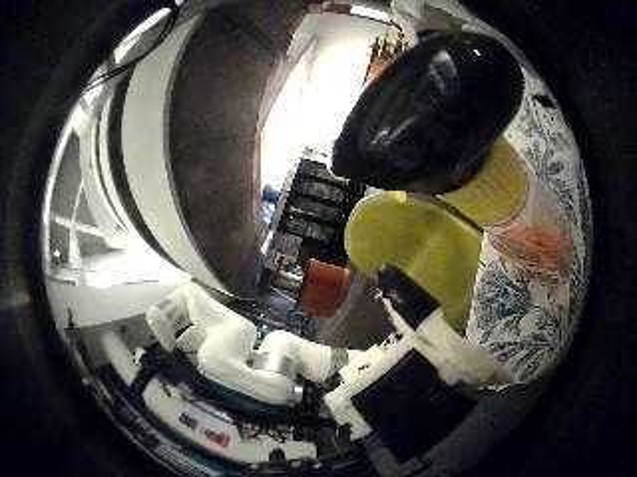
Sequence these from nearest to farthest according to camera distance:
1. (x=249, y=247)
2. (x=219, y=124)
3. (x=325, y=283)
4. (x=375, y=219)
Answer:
(x=375, y=219), (x=219, y=124), (x=325, y=283), (x=249, y=247)

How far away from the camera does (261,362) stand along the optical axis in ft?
0.746

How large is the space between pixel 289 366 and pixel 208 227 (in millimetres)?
2264

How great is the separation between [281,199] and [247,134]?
1.497 m

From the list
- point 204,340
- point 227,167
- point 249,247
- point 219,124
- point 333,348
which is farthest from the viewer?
point 249,247

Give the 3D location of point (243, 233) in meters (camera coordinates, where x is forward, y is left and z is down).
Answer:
(3.010, 1.572, -0.046)

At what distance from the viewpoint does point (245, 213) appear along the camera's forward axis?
284.2 centimetres

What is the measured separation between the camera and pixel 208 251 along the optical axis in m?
2.004

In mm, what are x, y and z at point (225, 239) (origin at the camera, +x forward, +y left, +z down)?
(2428, 1632, 67)

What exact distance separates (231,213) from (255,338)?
2.542 meters

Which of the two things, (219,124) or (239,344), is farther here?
(219,124)

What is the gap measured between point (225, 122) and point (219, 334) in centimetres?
214.7

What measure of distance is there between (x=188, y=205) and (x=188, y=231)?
0.331m

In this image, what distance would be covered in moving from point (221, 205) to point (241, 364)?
7.702ft

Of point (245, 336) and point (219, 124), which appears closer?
point (245, 336)

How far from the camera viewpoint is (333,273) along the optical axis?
110.04 inches

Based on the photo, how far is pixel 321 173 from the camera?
11.306ft

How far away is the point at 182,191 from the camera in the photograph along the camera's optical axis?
1224 mm

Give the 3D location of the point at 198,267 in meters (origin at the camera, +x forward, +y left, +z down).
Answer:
(2.143, 2.063, 0.545)

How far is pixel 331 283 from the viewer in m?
2.717

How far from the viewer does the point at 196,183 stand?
1.388 m

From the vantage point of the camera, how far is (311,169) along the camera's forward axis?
343.6 cm

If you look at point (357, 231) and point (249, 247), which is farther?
point (249, 247)
